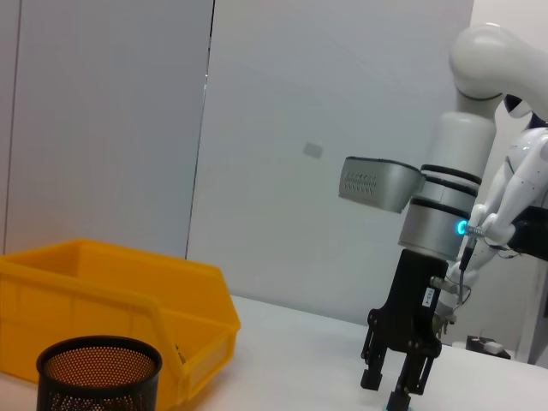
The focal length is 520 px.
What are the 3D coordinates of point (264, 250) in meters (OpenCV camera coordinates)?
(-0.007, 0.072, 0.872)

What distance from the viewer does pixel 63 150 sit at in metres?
0.578

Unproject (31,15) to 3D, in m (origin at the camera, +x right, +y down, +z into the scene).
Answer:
(-0.227, -0.185, 0.505)

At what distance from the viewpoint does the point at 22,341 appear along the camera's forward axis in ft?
1.678

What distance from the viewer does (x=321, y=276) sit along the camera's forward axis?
33.46 inches

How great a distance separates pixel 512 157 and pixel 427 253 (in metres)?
1.584

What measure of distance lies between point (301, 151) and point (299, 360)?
1.099 feet

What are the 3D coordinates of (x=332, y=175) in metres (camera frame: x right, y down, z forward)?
(0.102, -0.052, 0.828)

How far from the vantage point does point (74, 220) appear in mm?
614

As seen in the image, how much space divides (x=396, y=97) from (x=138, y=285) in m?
0.467

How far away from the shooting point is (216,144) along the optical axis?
874 mm

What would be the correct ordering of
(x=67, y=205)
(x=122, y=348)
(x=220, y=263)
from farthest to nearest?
(x=220, y=263) > (x=67, y=205) > (x=122, y=348)

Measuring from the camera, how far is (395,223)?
2.659ft

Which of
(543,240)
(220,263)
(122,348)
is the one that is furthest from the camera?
(543,240)

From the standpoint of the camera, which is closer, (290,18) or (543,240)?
(290,18)

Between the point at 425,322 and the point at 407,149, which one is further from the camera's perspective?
the point at 407,149

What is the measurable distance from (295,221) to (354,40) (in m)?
0.295

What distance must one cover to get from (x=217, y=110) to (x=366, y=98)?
24.4 centimetres

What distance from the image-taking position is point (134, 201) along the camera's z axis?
0.729 metres

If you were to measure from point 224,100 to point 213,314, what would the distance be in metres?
0.408

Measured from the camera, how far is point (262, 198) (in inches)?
33.96

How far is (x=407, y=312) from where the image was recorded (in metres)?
0.516

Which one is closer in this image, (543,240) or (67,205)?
(67,205)
